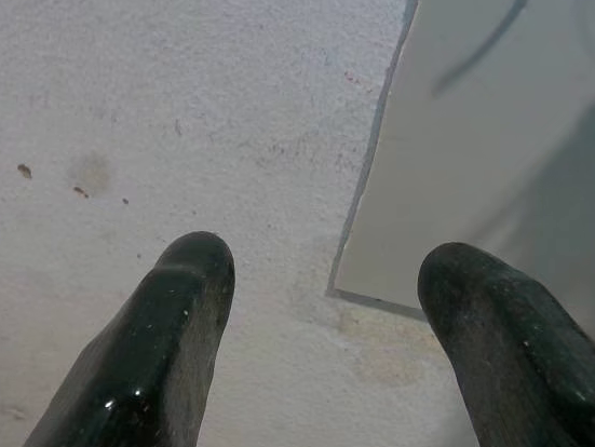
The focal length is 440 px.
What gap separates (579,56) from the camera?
0.613 ft

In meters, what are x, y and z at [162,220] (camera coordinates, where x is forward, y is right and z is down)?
(0.246, -0.075, -0.002)

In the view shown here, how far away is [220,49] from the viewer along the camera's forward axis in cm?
20.9

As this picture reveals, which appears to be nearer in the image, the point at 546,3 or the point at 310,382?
the point at 546,3

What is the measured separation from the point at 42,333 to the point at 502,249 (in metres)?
0.286

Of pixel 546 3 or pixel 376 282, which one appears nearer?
pixel 546 3

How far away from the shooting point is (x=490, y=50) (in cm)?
19.1

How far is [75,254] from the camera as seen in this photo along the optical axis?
0.864ft

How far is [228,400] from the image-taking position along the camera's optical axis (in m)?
0.286

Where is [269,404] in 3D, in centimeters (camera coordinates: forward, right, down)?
(28.3, -1.8, 11.5)

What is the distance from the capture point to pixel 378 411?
0.272 metres

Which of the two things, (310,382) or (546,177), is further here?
(310,382)

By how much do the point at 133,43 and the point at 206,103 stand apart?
4.5 cm

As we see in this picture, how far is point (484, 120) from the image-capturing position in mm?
202

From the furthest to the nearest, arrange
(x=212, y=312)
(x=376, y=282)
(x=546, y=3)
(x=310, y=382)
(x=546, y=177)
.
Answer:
(x=310, y=382) → (x=376, y=282) → (x=546, y=177) → (x=546, y=3) → (x=212, y=312)

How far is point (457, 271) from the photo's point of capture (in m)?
0.091

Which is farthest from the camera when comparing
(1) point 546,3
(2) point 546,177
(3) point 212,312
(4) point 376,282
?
(4) point 376,282

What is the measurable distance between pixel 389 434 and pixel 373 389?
0.036 m

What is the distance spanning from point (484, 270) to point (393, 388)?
201mm

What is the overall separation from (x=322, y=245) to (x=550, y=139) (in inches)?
4.69

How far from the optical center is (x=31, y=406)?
318mm

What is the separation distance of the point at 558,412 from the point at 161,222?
220mm

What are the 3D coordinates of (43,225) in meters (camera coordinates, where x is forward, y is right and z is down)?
(0.259, -0.149, 0.001)
